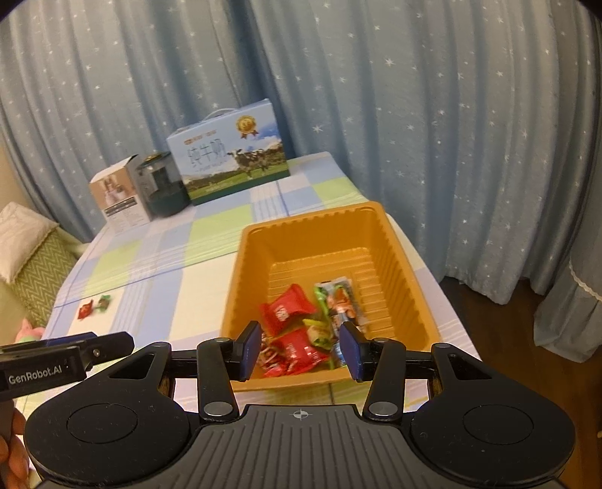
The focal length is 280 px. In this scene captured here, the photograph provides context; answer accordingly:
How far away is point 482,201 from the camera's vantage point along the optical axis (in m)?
0.918

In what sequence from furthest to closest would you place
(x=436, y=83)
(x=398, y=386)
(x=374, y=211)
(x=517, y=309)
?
(x=517, y=309) → (x=436, y=83) → (x=374, y=211) → (x=398, y=386)

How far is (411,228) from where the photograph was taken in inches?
39.55

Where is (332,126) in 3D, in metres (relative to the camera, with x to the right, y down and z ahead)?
(0.106, -0.420, 0.818)

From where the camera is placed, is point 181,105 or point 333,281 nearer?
point 333,281

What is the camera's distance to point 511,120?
0.650 metres

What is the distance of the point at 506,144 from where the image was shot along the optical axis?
71.4 centimetres

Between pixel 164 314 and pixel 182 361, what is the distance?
0.399 meters

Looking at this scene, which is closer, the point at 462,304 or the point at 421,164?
the point at 421,164

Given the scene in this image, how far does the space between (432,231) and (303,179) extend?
2.051ft

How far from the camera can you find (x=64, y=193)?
112.9 cm

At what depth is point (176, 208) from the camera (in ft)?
2.335

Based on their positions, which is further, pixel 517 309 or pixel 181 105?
pixel 517 309

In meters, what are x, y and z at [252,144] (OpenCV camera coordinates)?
(-0.116, -0.289, 0.661)

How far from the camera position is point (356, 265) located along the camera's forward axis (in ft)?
1.387

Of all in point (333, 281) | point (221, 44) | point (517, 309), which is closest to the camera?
point (333, 281)

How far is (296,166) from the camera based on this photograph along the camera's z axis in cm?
77.0

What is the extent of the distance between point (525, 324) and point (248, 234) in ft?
4.238

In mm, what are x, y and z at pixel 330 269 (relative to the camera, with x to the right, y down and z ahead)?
(47, 14, 429)

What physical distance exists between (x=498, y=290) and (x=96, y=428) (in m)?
1.396

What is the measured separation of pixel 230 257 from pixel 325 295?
0.800ft

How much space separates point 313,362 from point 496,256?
3.538 feet

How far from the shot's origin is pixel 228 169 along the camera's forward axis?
688 mm
